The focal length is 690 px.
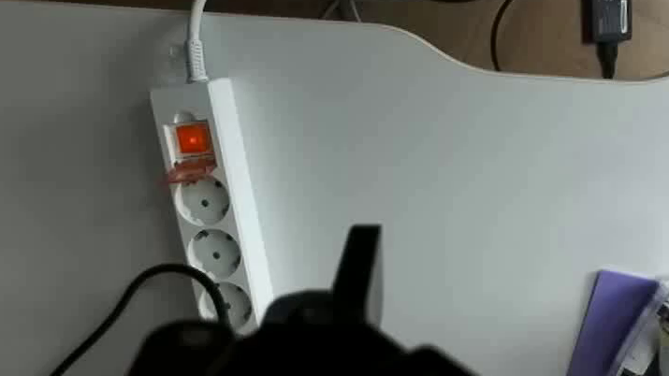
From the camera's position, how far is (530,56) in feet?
4.02

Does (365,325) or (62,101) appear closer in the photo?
(365,325)

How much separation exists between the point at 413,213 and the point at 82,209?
265 mm

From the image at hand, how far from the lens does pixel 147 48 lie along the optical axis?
545mm

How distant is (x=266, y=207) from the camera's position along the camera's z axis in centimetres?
55.8

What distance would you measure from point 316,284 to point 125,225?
0.16 meters

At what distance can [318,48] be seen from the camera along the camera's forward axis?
0.52m

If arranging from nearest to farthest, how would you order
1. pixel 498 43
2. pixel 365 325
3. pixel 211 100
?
pixel 365 325
pixel 211 100
pixel 498 43

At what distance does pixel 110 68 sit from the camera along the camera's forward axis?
1.820 ft

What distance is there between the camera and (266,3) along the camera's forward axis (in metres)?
1.33

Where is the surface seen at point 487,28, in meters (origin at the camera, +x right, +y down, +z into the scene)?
(0.281, -0.294, 1.231)

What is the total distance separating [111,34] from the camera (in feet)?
1.80

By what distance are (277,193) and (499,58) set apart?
80.6 cm

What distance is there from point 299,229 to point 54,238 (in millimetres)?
202

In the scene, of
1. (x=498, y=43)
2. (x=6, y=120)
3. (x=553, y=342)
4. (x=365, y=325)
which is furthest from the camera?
(x=498, y=43)

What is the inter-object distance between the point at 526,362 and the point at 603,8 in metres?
0.80

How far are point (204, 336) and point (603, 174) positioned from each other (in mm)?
446

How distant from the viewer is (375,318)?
14.1 centimetres

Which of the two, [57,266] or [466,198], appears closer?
[466,198]

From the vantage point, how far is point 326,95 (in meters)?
0.53

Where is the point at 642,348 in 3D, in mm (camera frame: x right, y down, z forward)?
(234, 123, 497)

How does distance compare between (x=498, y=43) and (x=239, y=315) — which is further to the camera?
(x=498, y=43)

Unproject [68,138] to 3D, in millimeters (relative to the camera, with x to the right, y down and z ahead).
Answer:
(-204, -39, 576)
